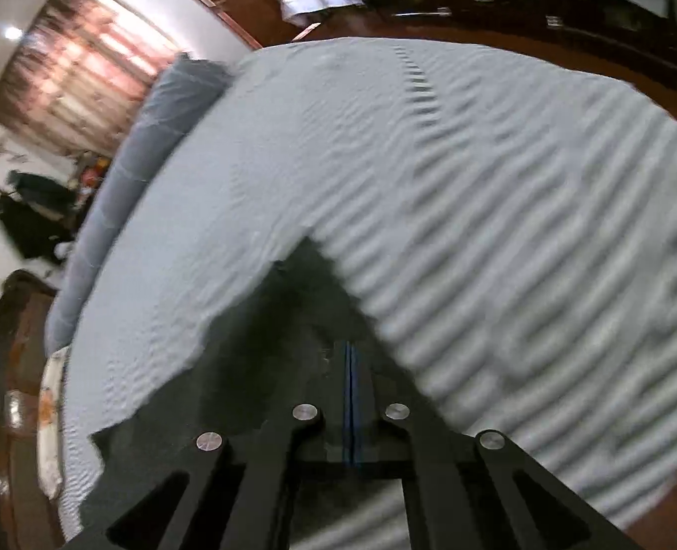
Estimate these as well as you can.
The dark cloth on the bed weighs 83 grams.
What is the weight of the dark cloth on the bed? 83 grams
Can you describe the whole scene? A gripper with dark fingers points down at a bed with a light, ridged cover, and a dark cloth lies on the bed in front of it. A long grey roll runs along the far edge of the bed. A patterned curtain with light coming through it is in the upper left, and the view is tilted.
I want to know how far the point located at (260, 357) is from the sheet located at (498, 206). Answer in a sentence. The real-world distance between the point located at (260, 357) and the sheet located at (498, 206) is approximately 0.170 m.
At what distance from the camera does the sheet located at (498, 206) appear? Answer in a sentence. The range from the camera to the sheet located at (498, 206) is 0.141 m.
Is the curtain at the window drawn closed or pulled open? Drawn closed
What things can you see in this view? A bed, dark cloth, a long grey bolster-like roll, a curtain and gripper fingers
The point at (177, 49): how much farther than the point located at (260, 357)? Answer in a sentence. Along the optical axis, the point at (177, 49) is offset behind the point located at (260, 357) by 1.911 m.
